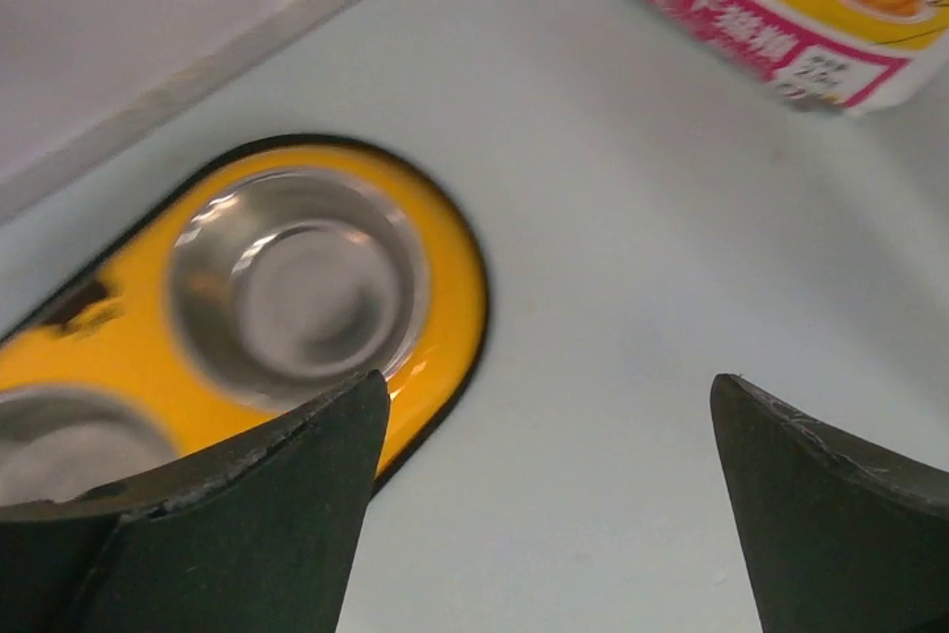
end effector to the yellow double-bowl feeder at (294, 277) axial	0.164 meters
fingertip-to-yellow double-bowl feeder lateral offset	0.159 meters to the left
